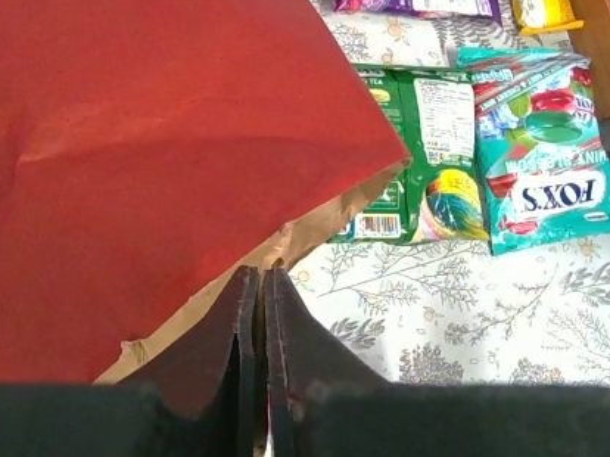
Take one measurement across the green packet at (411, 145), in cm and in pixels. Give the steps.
Actual size ≈ 14.4 cm
Opposite edges: (409, 242), (413, 69)
Apparent size = √((413 − 409)² + (242 − 69)²) = 173 px
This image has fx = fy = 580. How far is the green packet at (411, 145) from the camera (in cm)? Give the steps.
Depth = focal length × actual size ÷ apparent size = 580 × 14.4 ÷ 173 = 48.3 cm
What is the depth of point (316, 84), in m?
0.280
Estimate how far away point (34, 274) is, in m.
0.230
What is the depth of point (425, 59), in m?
0.502
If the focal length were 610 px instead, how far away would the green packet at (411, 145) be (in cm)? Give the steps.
Depth = focal length × actual size ÷ apparent size = 610 × 14.4 ÷ 173 = 50.8 cm
